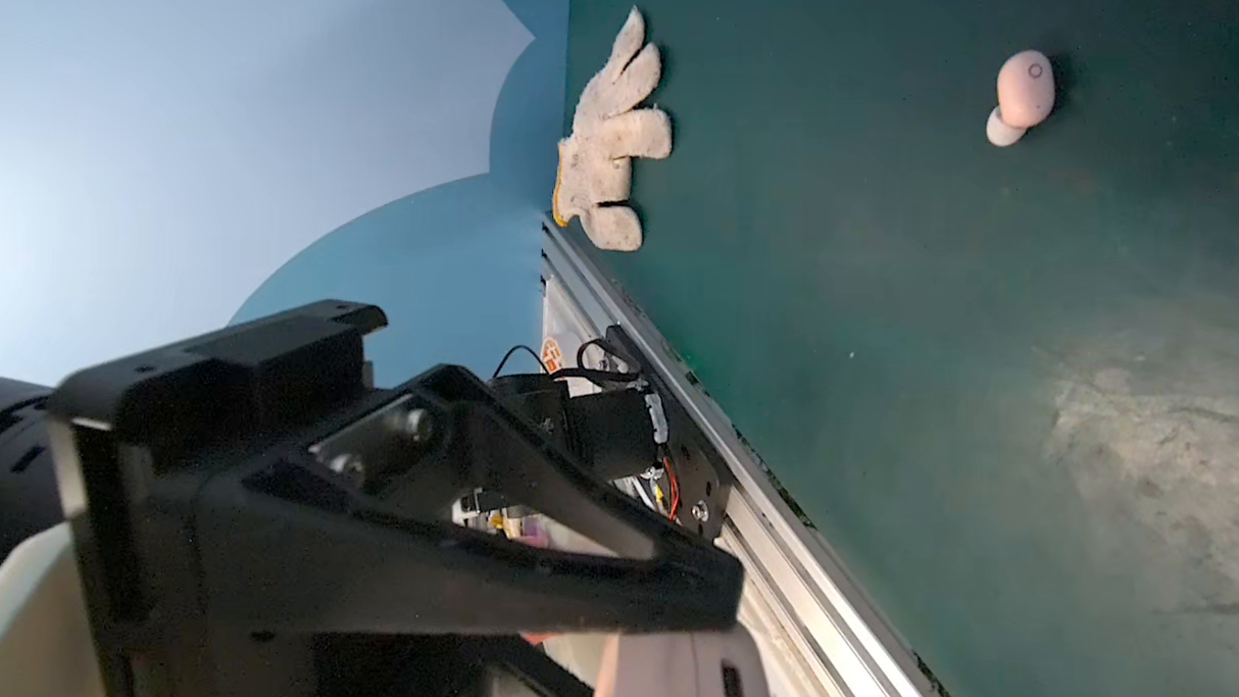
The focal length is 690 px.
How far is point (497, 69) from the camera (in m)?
0.662
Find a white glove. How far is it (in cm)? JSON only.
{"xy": [614, 132], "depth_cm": 50.9}
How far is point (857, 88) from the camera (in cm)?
30.0
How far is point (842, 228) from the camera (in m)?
0.319
